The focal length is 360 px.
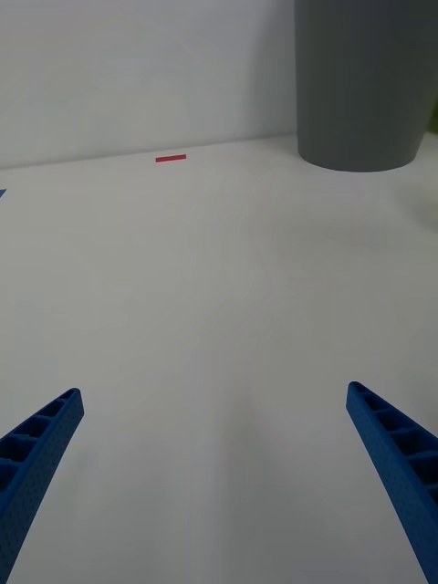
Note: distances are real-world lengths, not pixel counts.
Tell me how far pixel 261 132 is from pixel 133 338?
43.3cm

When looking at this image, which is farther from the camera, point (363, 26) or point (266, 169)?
point (266, 169)

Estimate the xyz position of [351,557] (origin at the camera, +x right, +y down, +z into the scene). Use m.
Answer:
(0.052, 0.102, 0.137)

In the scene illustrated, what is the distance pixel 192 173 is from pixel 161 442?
37.3 centimetres

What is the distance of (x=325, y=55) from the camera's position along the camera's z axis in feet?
1.26

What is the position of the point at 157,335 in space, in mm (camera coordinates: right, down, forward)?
(-42, 29, 250)

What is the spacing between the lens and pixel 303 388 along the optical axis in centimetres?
20.5

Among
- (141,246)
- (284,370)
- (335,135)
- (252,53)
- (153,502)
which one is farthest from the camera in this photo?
(252,53)

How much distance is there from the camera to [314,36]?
0.38 m

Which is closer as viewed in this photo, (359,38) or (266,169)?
(359,38)

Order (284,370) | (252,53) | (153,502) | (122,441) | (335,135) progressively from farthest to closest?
(252,53), (335,135), (284,370), (122,441), (153,502)

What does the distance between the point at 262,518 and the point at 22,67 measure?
570mm

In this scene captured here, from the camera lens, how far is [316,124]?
1.440 feet

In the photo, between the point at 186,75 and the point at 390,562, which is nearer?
the point at 390,562

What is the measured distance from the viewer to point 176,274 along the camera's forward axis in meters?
0.31

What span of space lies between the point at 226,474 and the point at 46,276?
238 mm

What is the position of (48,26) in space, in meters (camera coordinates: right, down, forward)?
(-0.210, -0.332, 0.442)

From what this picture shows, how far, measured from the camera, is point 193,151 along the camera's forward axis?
0.54 m

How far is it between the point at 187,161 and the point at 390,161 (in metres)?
0.27

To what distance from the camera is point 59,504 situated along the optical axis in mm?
163

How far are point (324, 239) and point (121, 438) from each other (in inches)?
9.61

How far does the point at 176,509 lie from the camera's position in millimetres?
157

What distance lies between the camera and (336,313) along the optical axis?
255 millimetres
